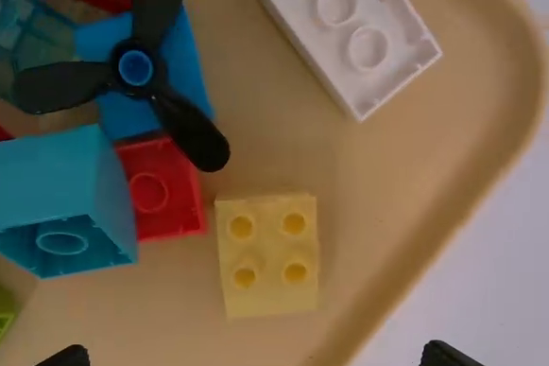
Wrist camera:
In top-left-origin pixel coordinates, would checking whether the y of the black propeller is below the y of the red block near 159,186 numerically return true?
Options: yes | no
yes
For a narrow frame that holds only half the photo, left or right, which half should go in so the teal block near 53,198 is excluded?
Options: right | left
right
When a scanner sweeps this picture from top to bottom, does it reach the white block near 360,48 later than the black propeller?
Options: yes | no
no
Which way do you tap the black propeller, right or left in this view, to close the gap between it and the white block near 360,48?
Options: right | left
right
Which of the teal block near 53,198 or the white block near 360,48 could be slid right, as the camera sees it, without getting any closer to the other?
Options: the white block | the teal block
the white block
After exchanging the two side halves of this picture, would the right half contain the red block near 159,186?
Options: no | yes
yes
